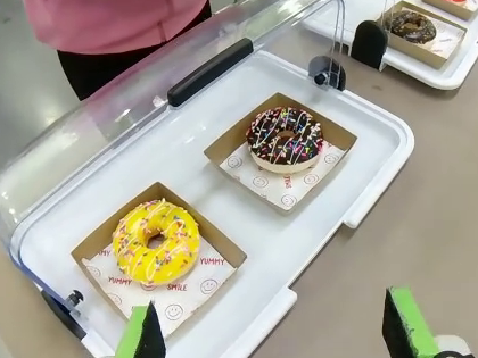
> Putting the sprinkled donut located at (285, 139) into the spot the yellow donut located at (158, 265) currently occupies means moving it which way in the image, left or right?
left
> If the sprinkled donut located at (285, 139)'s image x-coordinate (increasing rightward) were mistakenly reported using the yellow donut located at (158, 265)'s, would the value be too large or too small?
too small
